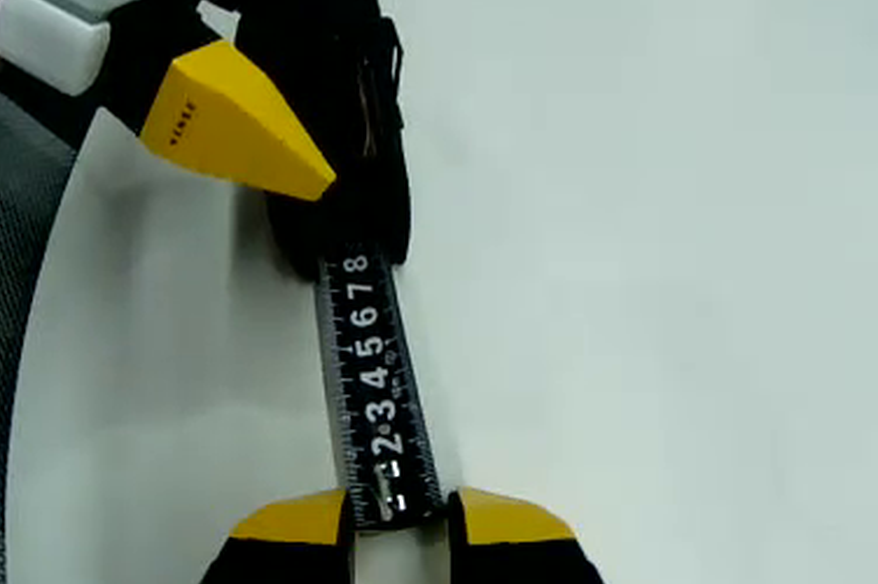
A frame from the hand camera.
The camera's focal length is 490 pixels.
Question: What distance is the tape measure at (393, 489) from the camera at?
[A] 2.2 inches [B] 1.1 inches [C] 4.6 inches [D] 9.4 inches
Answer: [C]

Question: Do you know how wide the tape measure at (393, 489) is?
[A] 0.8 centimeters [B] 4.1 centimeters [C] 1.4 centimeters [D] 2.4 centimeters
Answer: [D]

